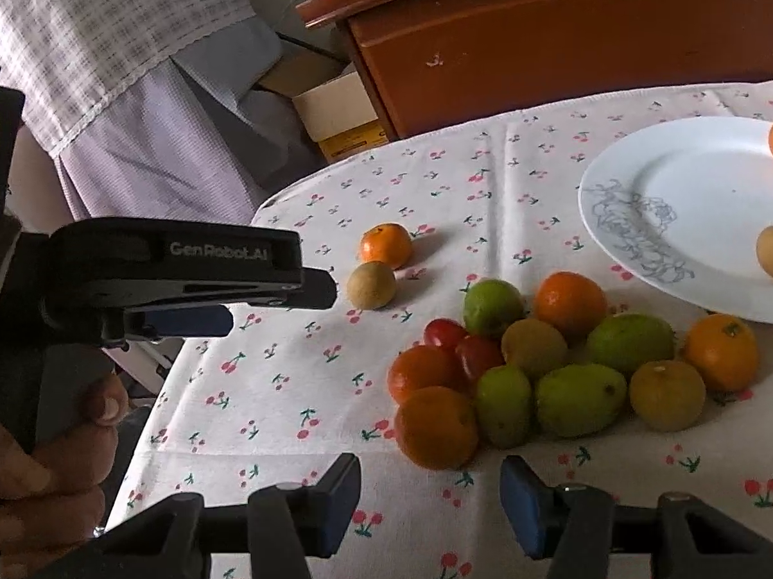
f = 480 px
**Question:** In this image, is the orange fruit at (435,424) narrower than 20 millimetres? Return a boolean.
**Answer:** False

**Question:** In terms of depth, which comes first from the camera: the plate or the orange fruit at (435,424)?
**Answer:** orange fruit

